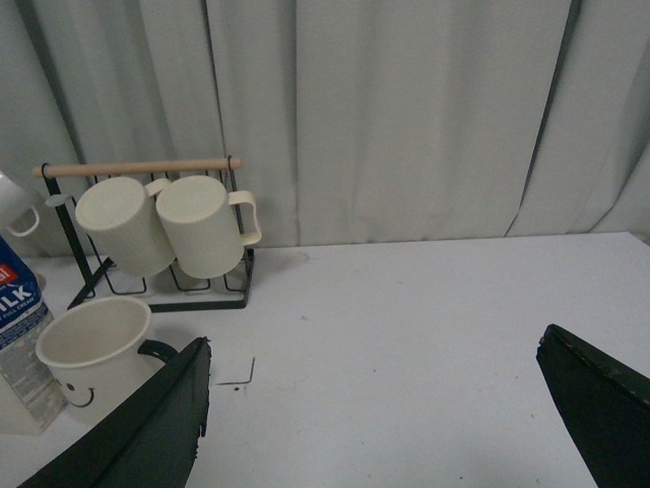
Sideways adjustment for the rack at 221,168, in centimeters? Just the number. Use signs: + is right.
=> -13.3
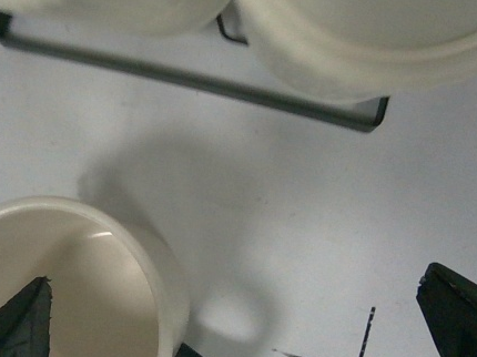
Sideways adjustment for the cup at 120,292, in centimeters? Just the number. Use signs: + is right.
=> -4.0
